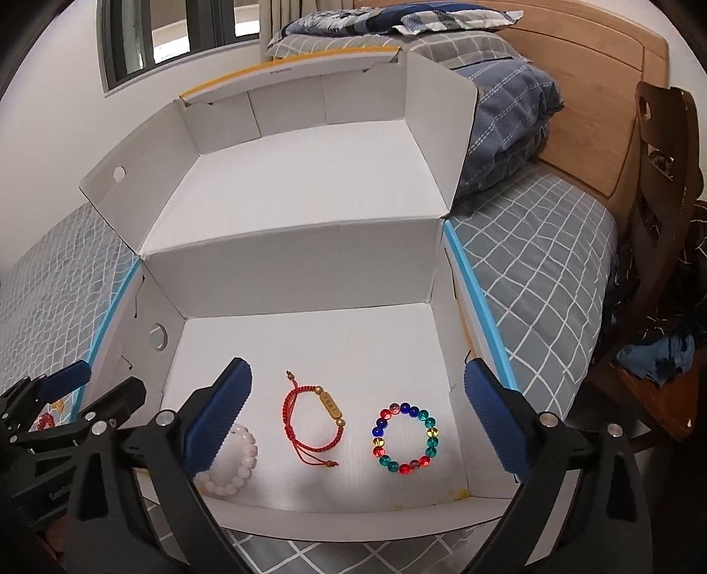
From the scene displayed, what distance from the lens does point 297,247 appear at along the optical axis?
245 millimetres

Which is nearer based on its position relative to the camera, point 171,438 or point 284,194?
point 171,438

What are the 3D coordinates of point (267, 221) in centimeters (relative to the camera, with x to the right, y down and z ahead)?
(-8.6, -6.1, 23.5)

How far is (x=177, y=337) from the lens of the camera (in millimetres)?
290

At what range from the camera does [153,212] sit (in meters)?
0.258

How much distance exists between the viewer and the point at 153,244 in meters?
0.237

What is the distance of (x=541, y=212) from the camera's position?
1.390 ft

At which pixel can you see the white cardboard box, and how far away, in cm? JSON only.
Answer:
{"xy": [309, 265], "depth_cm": 26.1}

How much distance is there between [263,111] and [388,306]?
1.082 ft

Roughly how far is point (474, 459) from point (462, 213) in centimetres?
37.1

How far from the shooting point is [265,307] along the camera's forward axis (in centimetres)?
30.4

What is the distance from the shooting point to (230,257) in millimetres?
247

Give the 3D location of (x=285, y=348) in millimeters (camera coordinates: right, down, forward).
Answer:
(-82, 66, 283)

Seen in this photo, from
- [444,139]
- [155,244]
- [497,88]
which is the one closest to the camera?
[444,139]

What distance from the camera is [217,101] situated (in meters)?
0.289

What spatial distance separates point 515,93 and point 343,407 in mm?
510

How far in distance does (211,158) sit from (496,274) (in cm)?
44.9

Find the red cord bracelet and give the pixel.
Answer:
(312,420)

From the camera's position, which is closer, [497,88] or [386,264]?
[386,264]
